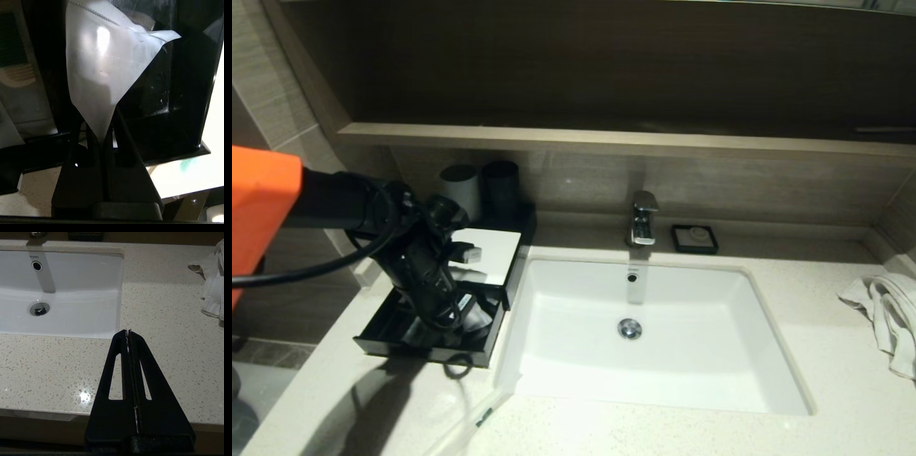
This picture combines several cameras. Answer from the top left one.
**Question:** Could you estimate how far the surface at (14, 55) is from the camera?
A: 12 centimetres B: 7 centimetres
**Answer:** A

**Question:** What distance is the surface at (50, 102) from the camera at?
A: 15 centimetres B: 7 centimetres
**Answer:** A

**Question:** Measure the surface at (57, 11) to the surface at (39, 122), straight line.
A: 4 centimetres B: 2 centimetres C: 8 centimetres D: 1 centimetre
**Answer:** C

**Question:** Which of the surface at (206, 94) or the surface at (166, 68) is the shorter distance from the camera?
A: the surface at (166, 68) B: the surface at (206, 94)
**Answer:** B

